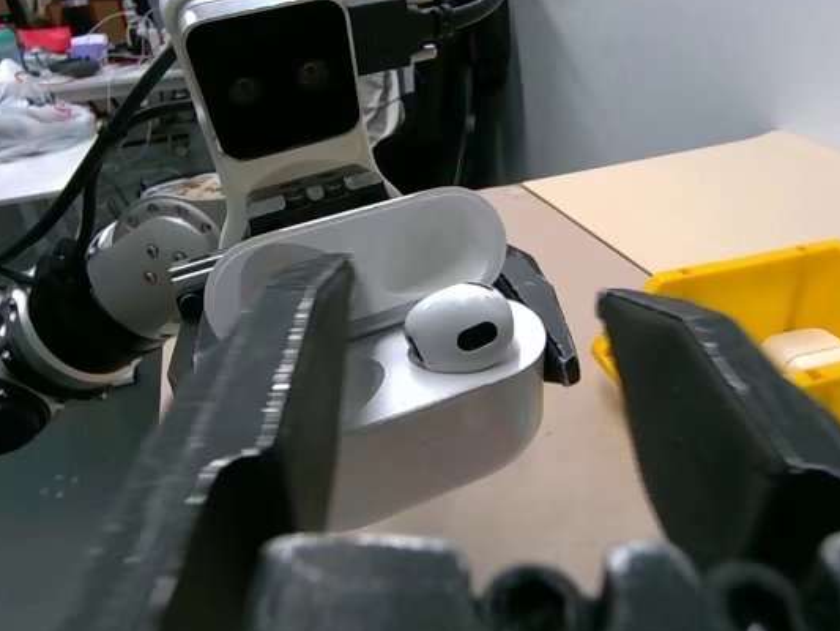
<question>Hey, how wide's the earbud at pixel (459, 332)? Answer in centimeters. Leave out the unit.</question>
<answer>1.9</answer>
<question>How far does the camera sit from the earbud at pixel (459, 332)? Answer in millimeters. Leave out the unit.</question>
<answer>107</answer>
